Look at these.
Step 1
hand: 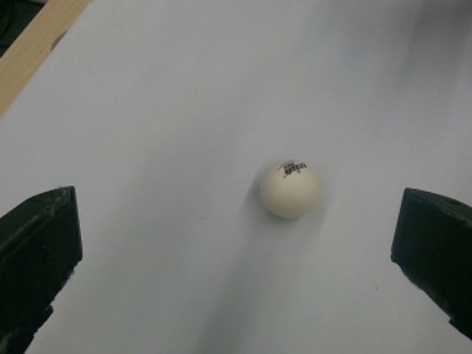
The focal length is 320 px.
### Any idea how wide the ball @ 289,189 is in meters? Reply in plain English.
I'd say 0.039 m.

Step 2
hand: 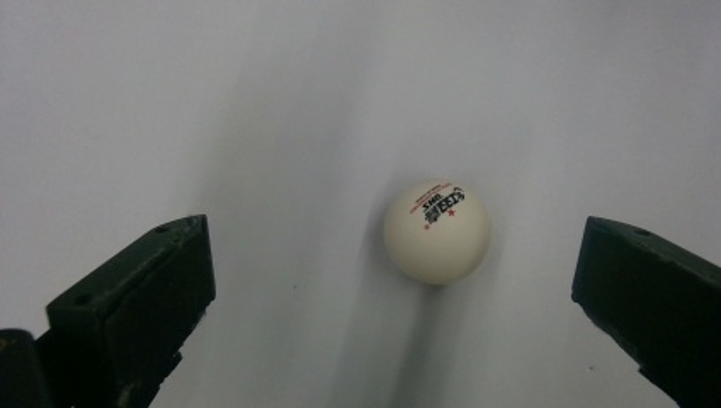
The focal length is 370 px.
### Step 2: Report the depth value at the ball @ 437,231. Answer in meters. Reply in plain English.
It's roughly 0.126 m from the lens.

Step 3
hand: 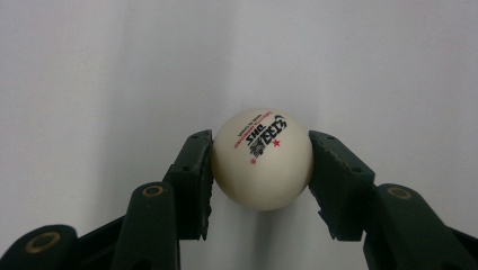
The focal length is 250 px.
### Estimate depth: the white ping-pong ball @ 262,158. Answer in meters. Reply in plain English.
Close to 0.071 m.

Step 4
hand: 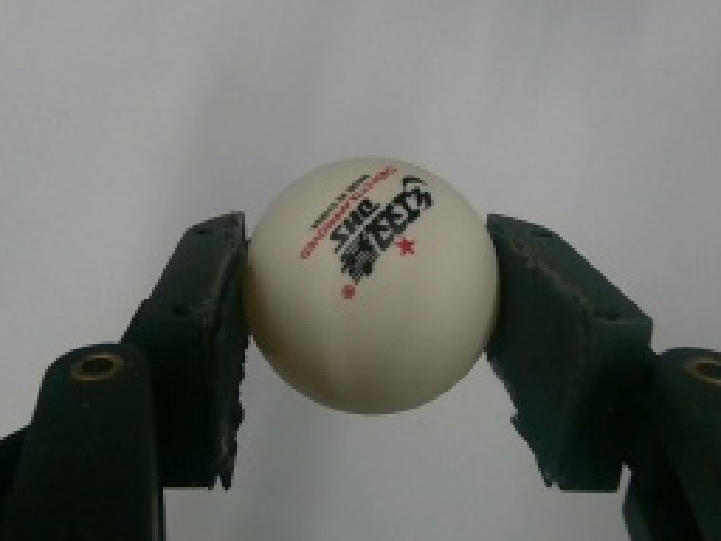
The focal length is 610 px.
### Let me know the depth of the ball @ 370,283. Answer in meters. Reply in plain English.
Estimated at 0.075 m.

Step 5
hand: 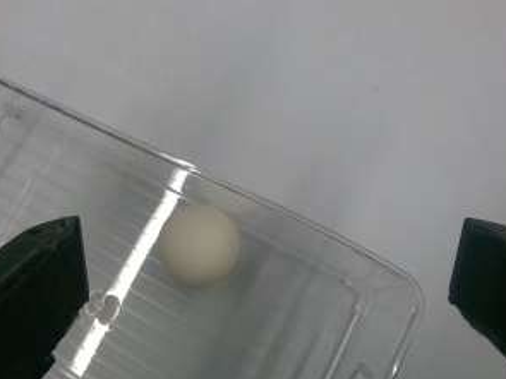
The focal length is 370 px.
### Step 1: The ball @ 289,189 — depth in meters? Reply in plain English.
0.206 m.

